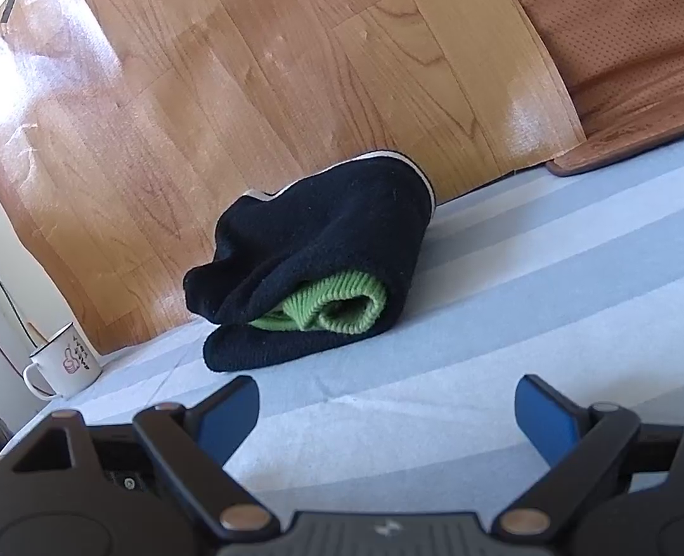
Distance of the spot at (385, 324) from the lens, in inches? Leave out the unit.
10.6
Is the spot at (376, 310) nearer the camera than the spot at (636, 68), or is it the reverse?
spot at (376, 310)
In this image, is the spot at (20, 313) over 65 inches away from the camera? Answer yes or no.
No
